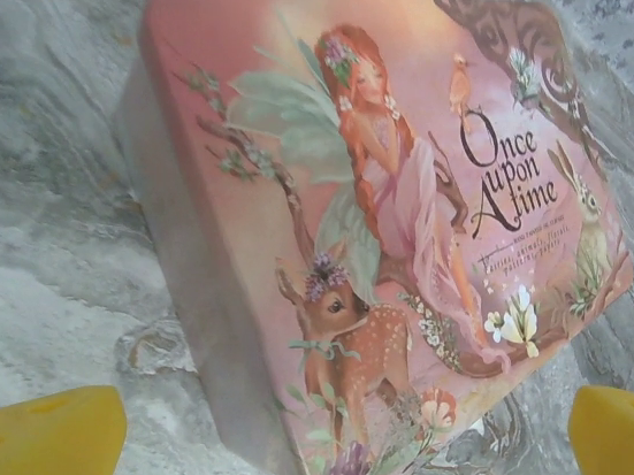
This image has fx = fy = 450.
Locate the pink box with one point.
(404, 194)
i need the depth for the point at (382, 24)
Tell me briefly.
It's roughly 18.2 centimetres from the lens.
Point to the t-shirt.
I can't find the t-shirt in this picture.
